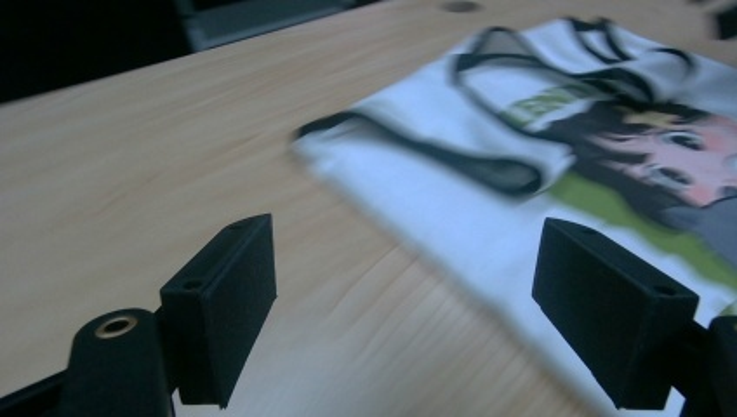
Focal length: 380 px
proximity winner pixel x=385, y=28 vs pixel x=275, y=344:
Pixel x=275, y=344.
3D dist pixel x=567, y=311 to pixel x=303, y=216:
15.4 cm.
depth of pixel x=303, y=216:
21.5 cm.
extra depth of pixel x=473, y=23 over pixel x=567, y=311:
33.6 cm.
